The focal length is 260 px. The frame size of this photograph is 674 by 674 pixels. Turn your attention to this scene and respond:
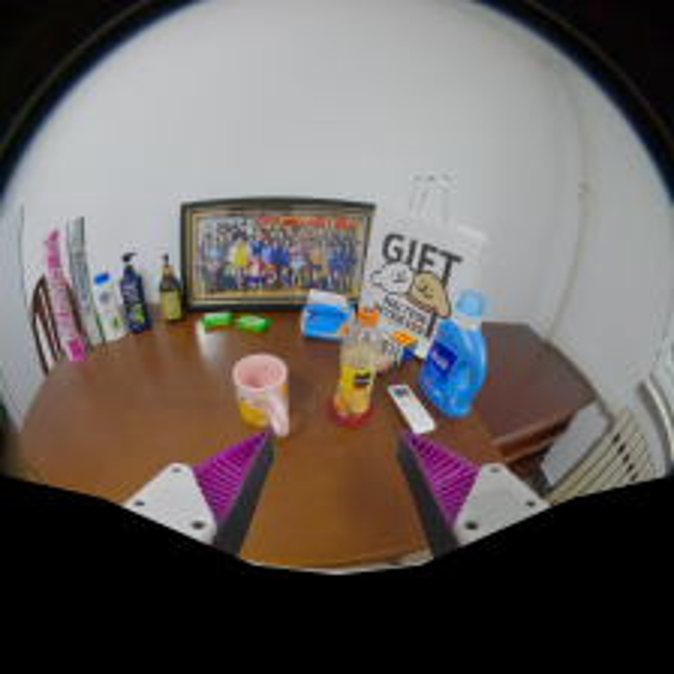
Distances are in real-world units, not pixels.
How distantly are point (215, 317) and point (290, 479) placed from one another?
0.52 meters

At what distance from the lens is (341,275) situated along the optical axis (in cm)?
82.0

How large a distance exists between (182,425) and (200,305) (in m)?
0.46

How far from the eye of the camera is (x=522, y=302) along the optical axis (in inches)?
41.33

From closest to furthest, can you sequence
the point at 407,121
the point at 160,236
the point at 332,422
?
the point at 332,422, the point at 407,121, the point at 160,236

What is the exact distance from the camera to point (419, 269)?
0.60m

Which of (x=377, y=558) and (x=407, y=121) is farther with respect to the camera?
(x=407, y=121)

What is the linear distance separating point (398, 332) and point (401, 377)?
126 mm

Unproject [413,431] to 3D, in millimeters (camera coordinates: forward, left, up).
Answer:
(453, -140, -179)

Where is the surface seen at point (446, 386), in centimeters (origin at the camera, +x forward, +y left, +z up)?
(49.4, -21.9, -10.3)

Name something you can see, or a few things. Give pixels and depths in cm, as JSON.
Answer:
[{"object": "orange-capped bottle", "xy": [362, 368], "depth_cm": 41.6}, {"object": "pink cup", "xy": [263, 392], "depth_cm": 39.3}, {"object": "desk", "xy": [151, 407], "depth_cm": 41.9}]

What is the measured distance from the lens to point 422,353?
26.12 inches

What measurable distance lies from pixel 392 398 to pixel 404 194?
2.103 ft

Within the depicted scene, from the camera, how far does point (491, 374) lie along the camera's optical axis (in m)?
0.76

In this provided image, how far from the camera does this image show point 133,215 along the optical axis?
60.5 centimetres

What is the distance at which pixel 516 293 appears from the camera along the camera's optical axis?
3.337 feet

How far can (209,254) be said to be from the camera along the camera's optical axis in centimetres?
70.5

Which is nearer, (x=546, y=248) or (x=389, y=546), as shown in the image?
(x=389, y=546)
